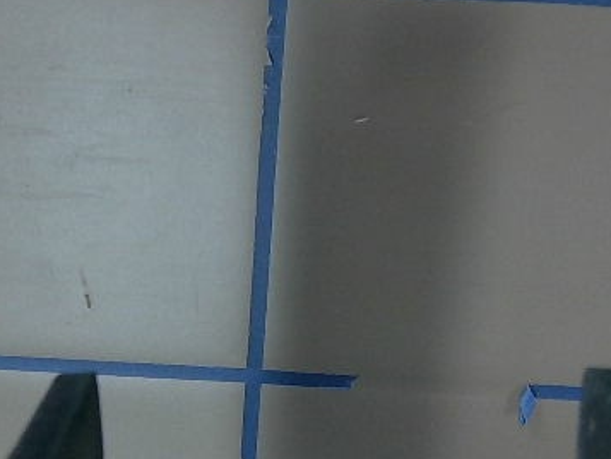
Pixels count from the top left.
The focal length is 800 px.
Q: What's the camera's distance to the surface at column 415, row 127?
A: About 446 mm from the camera.
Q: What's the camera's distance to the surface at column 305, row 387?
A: About 498 mm from the camera.
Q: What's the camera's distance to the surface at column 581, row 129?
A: About 448 mm from the camera.
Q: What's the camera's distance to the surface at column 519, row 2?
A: About 424 mm from the camera.
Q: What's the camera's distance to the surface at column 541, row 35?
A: About 430 mm from the camera.
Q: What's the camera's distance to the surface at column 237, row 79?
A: About 433 mm from the camera.
